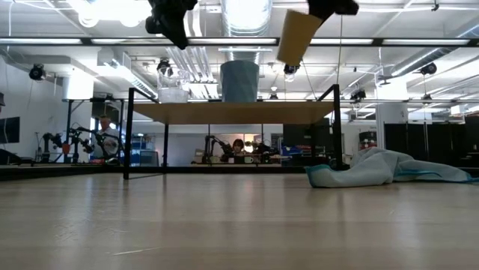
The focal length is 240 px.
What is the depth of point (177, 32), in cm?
54.1
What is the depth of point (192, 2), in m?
0.58
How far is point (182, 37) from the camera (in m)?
0.55
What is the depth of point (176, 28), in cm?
53.9
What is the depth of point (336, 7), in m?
0.54
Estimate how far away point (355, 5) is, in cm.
55.9
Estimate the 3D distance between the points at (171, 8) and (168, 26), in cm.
3.7
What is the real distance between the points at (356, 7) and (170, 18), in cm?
42.3
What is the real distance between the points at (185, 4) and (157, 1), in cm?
8.8
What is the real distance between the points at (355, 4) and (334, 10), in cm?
6.0
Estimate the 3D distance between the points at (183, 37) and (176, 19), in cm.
3.9
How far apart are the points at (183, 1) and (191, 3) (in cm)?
2.2
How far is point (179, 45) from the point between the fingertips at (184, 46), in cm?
1.1
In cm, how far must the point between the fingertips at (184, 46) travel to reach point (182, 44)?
1.2
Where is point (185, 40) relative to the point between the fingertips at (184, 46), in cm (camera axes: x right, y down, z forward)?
0.4, -0.8, -1.1
